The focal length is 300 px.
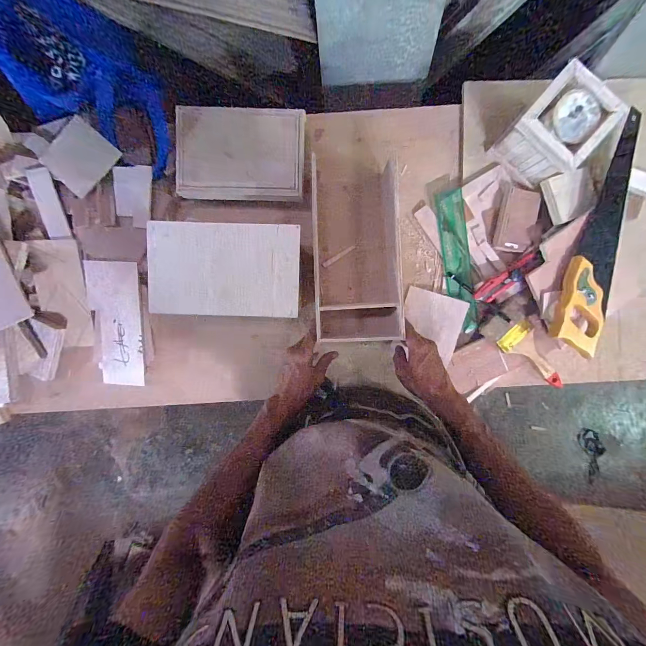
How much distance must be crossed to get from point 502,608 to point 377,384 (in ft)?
1.39

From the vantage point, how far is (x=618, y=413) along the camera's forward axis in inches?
57.49

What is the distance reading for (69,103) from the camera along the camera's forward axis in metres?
0.50

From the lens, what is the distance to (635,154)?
0.51m

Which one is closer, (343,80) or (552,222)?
(552,222)

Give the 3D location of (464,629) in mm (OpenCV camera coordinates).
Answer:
(77, 167, 167)

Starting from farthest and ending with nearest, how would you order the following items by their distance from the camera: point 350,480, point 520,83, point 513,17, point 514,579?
point 513,17 > point 520,83 > point 350,480 > point 514,579

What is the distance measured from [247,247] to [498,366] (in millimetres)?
500

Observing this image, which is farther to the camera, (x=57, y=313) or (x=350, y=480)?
(x=57, y=313)

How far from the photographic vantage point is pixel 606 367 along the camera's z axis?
58.1 cm

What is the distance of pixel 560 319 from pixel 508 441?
1151 mm

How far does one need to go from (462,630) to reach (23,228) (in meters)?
0.78

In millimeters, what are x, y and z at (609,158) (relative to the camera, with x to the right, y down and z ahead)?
(499, -287, 514)

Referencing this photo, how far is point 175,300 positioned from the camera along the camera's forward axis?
1.500 ft

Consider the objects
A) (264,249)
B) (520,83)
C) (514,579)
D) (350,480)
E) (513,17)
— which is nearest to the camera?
(514,579)

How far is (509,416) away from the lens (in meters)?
1.42

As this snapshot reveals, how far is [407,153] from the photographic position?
552 millimetres

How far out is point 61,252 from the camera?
541 mm

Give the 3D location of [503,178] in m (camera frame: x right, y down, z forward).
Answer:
(0.326, -0.263, 0.538)

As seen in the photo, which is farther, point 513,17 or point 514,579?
point 513,17

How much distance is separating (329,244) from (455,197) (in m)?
0.24

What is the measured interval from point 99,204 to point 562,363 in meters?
0.91

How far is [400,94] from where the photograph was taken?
0.67 metres
